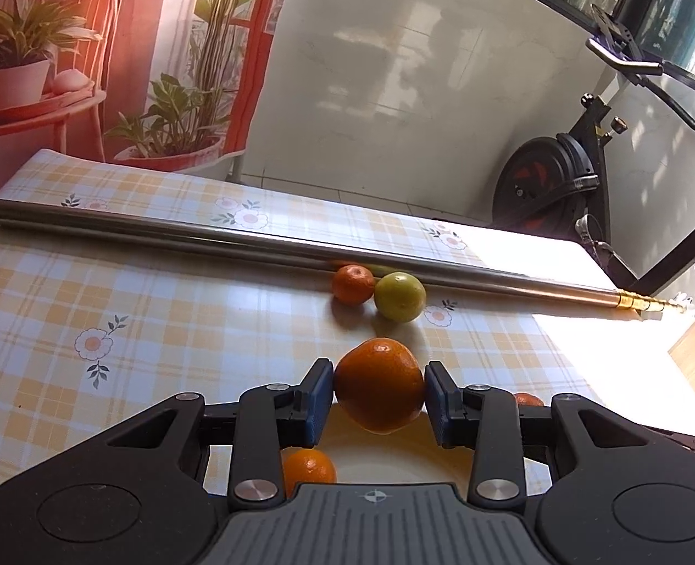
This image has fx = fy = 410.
<question>Is the spot at (x=672, y=86) less than 400 mm from the camera? (Y/N)</question>
<answer>N</answer>
<question>Is the spot at (x=498, y=91) less than 600 mm from the camera? (Y/N)</question>
<answer>N</answer>
<question>Is the spot at (x=387, y=239) less than 1100 mm from the camera? (Y/N)</question>
<answer>Y</answer>
<question>Is the spot at (x=334, y=476) less than 400 mm from the camera? (Y/N)</question>
<answer>Y</answer>
<question>Is the spot at (x=56, y=374) less than 410 mm from the camera? (Y/N)</question>
<answer>Y</answer>
<question>Is the spot at (x=287, y=426) less than 45 mm from the camera? (Y/N)</question>
<answer>N</answer>
<question>Is the spot at (x=466, y=398) nearer than 200 mm to the camera or not? (Y/N)</question>
<answer>Y</answer>
